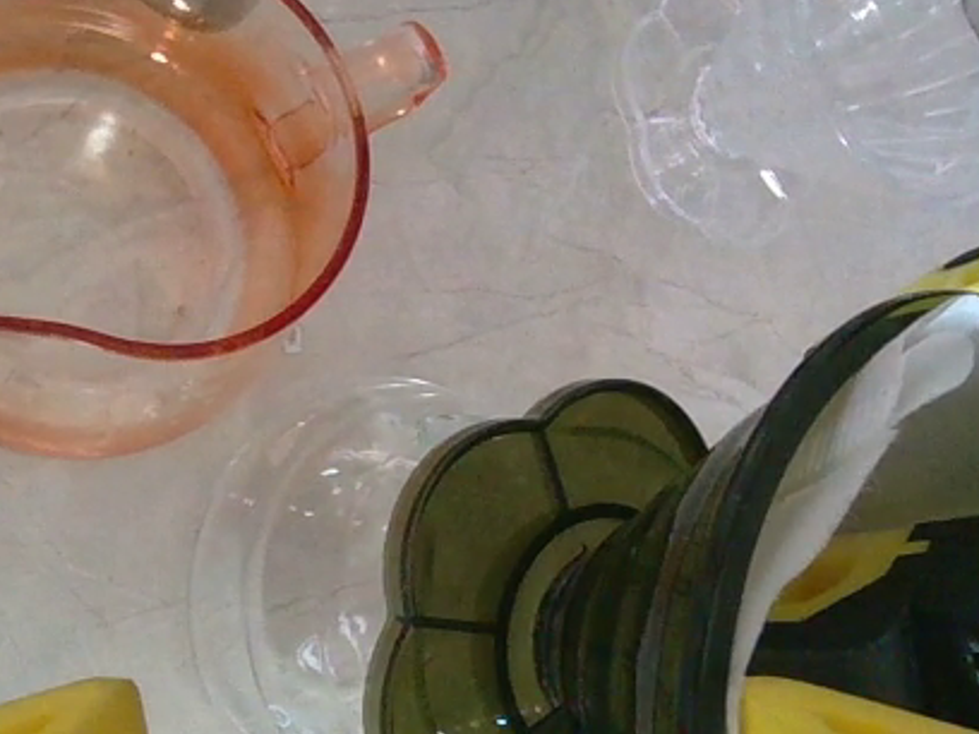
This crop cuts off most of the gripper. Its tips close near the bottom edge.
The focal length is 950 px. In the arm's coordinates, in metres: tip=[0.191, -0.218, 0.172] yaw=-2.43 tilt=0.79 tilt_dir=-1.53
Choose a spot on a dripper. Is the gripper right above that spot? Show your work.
Dripper: at (514, 610)
Going straight down, the gripper lands at: (82, 600)
Offset right in the picture ≈ 0.051 m
Offset up in the picture ≈ 0.004 m
Picture right, in the arm's axes = (cos(yaw), sin(yaw)) = (cos(-2.43), sin(-2.43)) = (-0.757, -0.653)
Picture up, in the arm's axes = (-sin(yaw), cos(yaw)) = (0.653, -0.757)
Move = offset right × picture right + offset up × picture up = 0.051 × (-0.757, -0.653) + 0.004 × (0.653, -0.757) = (-0.036, -0.036) m
New position = tip + move = (0.191, -0.218) + (-0.036, -0.036) = (0.155, -0.254) m
Distance to move = √((-0.036)² + (-0.036)²) = 0.051 m
Lined up (within 0.02 m)? 0.051 ≥ 0.02, so no
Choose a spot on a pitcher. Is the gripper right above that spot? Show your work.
Pitcher: at (77, 200)
Going straight down, the gripper lands at: (82, 600)
Offset right in the picture ≈ -0.006 m
Offset up in the picture ≈ 0.097 m
Picture right, in the arm's axes = (cos(yaw), sin(yaw)) = (cos(-2.43), sin(-2.43)) = (-0.757, -0.653)
Picture up, in the arm's axes = (-sin(yaw), cos(yaw)) = (0.653, -0.757)
Move = offset right × picture right + offset up × picture up = -0.006 × (-0.757, -0.653) + 0.097 × (0.653, -0.757) = (0.068, -0.070) m
New position = tip + move = (0.191, -0.218) + (0.068, -0.070) = (0.259, -0.288) m
Distance to move = √(0.068² + (-0.070)²) = 0.098 m
Lined up (within 0.02 m)? 0.098 ≥ 0.02, so no
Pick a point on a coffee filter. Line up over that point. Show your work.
Coffee filter: at (944, 430)
Going straight down, the gripper lands at: (82, 600)
Offset right in the picture ≈ 0.071 m
Offset up in the picture ≈ 0.031 m
Picture right, in the arm's axes = (cos(yaw), sin(yaw)) = (cos(-2.43), sin(-2.43)) = (-0.757, -0.653)
Picture up, in the arm's axes = (-sin(yaw), cos(yaw)) = (0.653, -0.757)
Move = offset right × picture right + offset up × picture up = 0.071 × (-0.757, -0.653) + 0.031 × (0.653, -0.757) = (-0.034, -0.070) m
New position = tip + move = (0.191, -0.218) + (-0.034, -0.070) = (0.157, -0.288) m
Distance to move = √((-0.034)² + (-0.070)²) = 0.078 m
Lined up to begin with (within 0.02 m)? 0.078 ≥ 0.02, so no
